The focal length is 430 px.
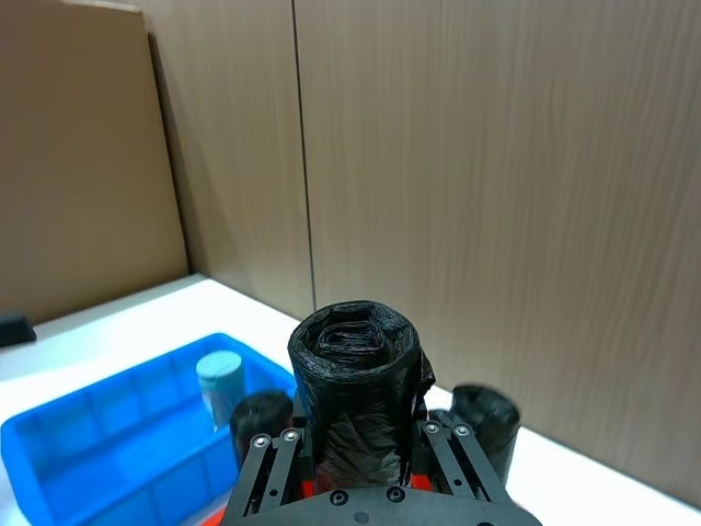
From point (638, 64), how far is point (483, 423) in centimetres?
29.2

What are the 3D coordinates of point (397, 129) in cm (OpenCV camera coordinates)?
(5.5, -15.3, 49.2)

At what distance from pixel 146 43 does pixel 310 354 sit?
87.1 cm

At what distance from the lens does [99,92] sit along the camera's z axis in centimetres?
75.0

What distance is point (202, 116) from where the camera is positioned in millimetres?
761

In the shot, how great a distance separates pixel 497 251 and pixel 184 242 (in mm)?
710

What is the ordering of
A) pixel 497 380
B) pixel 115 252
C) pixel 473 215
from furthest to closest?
pixel 115 252 > pixel 497 380 > pixel 473 215

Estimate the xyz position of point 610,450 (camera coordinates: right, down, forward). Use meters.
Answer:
(0.260, 0.186, 0.425)

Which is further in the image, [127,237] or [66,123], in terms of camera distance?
[127,237]

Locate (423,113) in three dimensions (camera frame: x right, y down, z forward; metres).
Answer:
(0.080, -0.162, 0.464)

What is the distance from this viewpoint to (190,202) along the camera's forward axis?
88.3cm

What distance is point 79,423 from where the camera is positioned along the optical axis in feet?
1.491

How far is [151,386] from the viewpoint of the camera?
50.4cm

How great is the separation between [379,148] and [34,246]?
62.4 cm

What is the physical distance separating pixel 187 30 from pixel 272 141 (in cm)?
26.6

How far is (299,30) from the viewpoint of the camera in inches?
21.65

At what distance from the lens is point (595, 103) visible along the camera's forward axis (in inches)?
13.84

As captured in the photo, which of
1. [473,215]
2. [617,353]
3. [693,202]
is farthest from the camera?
[473,215]

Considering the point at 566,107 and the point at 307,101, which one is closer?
the point at 566,107

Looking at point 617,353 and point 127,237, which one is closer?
point 617,353

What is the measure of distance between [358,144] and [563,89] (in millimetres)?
243

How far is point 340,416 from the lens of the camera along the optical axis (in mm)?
128

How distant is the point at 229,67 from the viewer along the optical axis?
670mm
